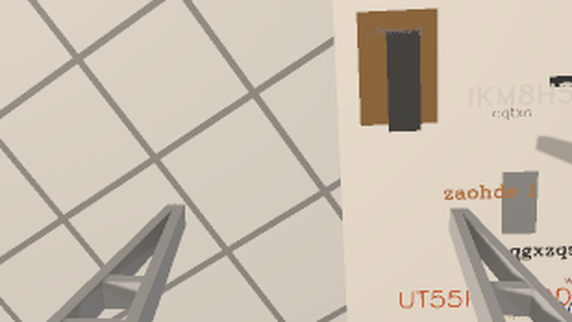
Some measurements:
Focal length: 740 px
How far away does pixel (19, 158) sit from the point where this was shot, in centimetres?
Close to 27.4 cm.
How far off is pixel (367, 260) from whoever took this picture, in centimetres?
Looks like 27.6 cm.
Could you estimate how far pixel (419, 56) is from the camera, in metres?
I'd say 0.248 m.
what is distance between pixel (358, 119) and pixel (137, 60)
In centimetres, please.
They're about 8.0 cm apart.
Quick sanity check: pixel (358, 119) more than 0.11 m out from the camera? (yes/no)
yes
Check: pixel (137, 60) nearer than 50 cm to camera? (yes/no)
yes
